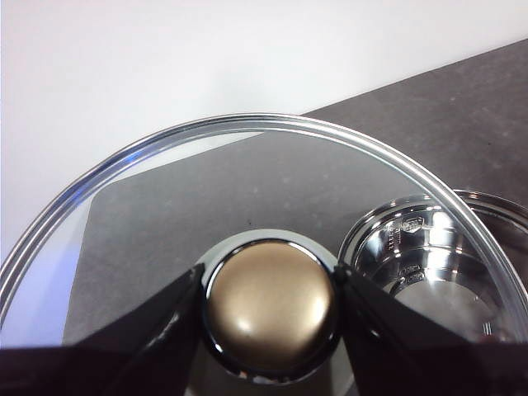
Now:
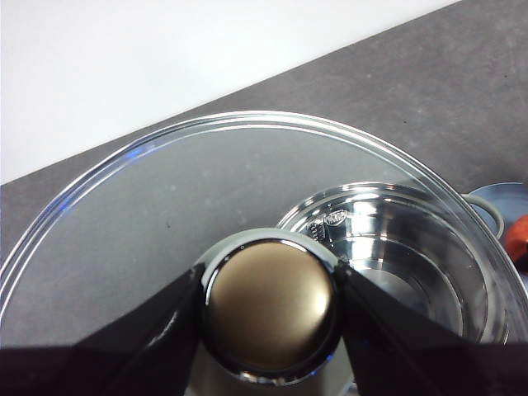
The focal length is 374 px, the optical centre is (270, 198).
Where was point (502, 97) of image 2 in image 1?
out of view
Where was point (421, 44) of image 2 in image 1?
[509, 70]
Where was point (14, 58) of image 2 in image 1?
[137, 70]
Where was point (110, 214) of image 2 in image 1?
[200, 208]
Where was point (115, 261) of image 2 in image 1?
[202, 249]
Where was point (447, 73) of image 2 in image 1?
out of view
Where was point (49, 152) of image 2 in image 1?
hidden
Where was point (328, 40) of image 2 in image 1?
[413, 63]
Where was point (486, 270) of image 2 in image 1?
out of view
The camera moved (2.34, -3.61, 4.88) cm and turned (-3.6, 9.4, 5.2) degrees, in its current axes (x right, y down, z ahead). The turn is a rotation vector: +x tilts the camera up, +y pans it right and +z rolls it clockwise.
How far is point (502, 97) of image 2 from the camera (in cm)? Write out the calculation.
In image 1: out of view, so can't triangulate
Estimated depth ≈ 69.4 cm
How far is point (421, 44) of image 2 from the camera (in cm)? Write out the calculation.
In image 1: (509, 70)
Lens distortion: small
Corrected for the turn = (509, 70) rotated by (3.6, -9.4, -5.2) degrees = (422, 38)
Shift in y = 38 - 44 = -6 px, too small to triangulate
Estimated depth ≈ 85.1 cm
